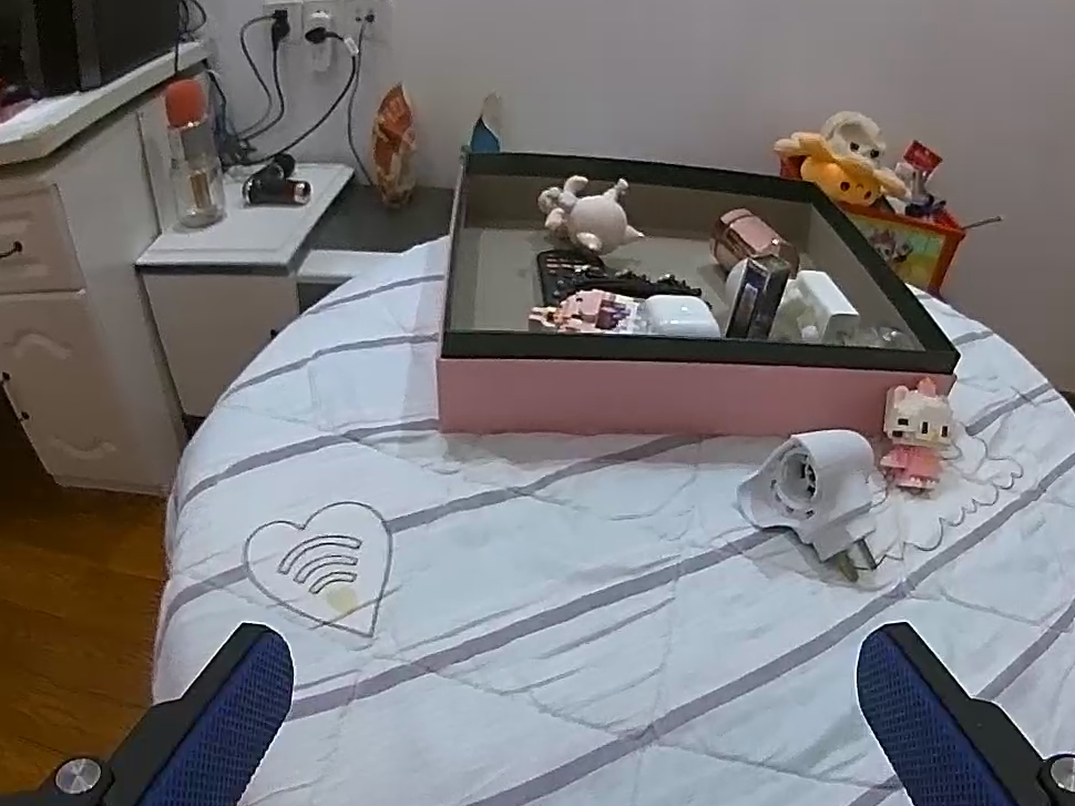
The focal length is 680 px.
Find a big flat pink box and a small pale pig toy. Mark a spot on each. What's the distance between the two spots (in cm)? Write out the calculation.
Big flat pink box: pixel (652, 391), depth ≈ 33.0 cm
Small pale pig toy: pixel (592, 213), depth ≈ 42.9 cm
Gap in the image plane ≈ 12.5 cm
Depth gap = 42.9 − 33.0 = 9.9 cm
Total distance = √(gap in the image plane² + depth gap²) = √(12.5² + 9.9²) = 15.9 cm
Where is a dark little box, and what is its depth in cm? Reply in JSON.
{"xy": [755, 295], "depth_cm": 33.3}
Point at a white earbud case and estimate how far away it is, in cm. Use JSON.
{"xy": [681, 313], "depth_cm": 39.2}
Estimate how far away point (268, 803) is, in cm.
19.5
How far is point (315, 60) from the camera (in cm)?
109.1
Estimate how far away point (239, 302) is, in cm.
101.9
